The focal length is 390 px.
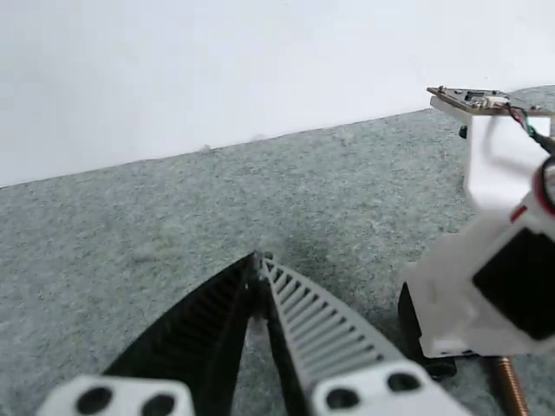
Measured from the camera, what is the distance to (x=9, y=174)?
457 millimetres

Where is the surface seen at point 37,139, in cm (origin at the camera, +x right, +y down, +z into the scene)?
(-26.8, -7.8, 43.9)

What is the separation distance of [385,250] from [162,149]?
11.59 inches

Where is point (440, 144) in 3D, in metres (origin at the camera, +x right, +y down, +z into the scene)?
(0.172, -0.068, 0.412)

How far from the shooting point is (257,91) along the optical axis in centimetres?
44.3

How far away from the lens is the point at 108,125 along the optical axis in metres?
0.442

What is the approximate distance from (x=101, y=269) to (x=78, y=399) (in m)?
0.277

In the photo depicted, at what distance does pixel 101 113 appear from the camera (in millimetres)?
433

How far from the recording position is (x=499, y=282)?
12.6 centimetres

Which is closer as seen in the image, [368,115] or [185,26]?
[185,26]

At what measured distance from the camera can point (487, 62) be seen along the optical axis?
465 millimetres

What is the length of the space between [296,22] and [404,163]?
0.184m

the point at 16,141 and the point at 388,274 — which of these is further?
the point at 16,141

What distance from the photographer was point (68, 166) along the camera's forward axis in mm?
462

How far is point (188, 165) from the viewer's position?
44.7cm

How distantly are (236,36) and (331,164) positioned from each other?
0.165m

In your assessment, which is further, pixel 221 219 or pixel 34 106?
pixel 34 106

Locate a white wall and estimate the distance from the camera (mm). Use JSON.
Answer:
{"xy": [218, 70], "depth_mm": 424}
